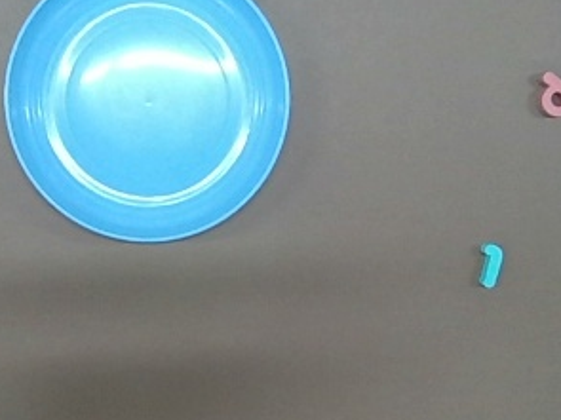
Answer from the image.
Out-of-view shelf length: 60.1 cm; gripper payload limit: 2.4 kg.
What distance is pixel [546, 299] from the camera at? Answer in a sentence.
The distance between the lens and pixel [546, 299] is 59.8 centimetres.
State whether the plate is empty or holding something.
The plate is empty.
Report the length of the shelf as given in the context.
60.1 cm
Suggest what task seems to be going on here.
Possibly placing small toy characters on a plate
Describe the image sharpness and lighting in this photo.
Slightly soft, with dim, uneven lighting
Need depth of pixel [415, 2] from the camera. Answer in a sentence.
Measured from the camera, pixel [415, 2] is 55.7 centimetres away.
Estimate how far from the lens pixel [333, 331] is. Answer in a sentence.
In this image, the depth of pixel [333, 331] is roughly 56.9 centimetres.
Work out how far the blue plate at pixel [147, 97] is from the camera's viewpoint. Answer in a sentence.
The blue plate at pixel [147, 97] has a depth from the camera of 52.2 centimetres.
